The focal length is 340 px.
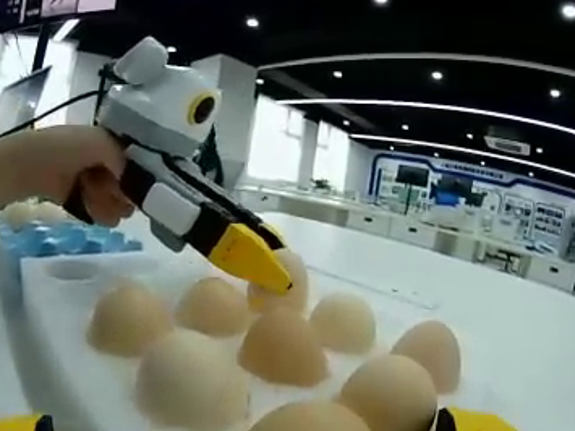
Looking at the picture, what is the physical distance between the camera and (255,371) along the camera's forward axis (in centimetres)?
13.4

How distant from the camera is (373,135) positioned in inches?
247.94

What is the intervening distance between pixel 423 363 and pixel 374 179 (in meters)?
6.493

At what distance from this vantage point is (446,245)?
2525mm

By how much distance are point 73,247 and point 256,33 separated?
434.9cm

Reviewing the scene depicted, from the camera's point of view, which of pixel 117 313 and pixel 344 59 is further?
pixel 344 59

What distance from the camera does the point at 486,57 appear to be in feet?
10.639

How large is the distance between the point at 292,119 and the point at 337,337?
6103 mm

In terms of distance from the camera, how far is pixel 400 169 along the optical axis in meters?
5.940

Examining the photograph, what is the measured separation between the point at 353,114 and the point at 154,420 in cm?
651.0

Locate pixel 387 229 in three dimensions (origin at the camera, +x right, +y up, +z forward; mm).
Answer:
(819, -97, 2708)

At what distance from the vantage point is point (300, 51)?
4262mm

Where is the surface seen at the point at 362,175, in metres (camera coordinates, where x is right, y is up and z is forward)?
(1.410, 0.763, 6.353)

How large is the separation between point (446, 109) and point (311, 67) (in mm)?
2387

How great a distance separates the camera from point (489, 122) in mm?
5189

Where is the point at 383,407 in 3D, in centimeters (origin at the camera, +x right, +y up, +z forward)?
(3.5, -6.4, 10.2)

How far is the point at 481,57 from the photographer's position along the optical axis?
10.741ft

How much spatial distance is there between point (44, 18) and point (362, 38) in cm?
381.1

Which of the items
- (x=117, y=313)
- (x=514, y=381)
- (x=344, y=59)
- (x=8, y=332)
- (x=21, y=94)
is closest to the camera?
(x=117, y=313)

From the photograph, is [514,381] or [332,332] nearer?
[332,332]

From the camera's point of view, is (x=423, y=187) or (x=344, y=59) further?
(x=423, y=187)

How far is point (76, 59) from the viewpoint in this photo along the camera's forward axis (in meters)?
3.710

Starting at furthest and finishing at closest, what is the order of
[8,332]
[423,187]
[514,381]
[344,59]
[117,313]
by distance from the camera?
[423,187] → [344,59] → [514,381] → [8,332] → [117,313]
